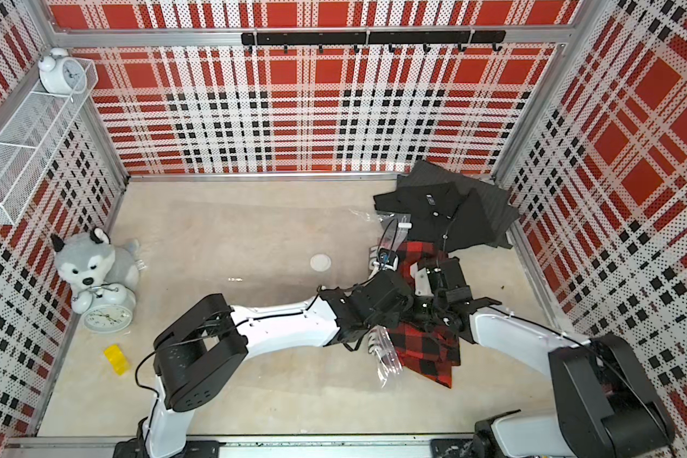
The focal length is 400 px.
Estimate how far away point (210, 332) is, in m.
0.54
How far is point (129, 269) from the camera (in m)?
0.97
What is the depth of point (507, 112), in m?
1.10
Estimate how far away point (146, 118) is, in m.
1.12
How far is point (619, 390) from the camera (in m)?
0.48
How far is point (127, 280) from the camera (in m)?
0.96
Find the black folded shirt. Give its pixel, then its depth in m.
(449, 209), 1.112 m
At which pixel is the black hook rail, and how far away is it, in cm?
(460, 38), 89.9 cm
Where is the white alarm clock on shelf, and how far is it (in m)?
(62, 73), 0.810 m
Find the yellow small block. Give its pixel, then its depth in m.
(119, 362), 0.840 m
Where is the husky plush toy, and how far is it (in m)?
(89, 260), 0.824 m
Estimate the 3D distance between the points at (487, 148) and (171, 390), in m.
1.12
